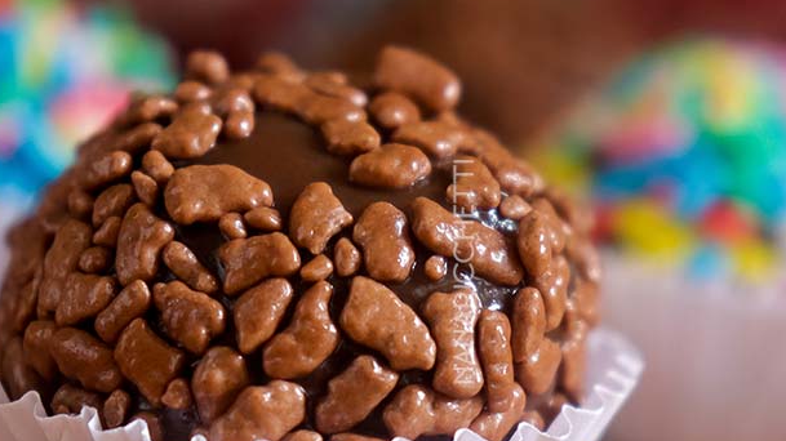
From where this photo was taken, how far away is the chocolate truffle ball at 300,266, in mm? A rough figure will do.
145 millimetres.
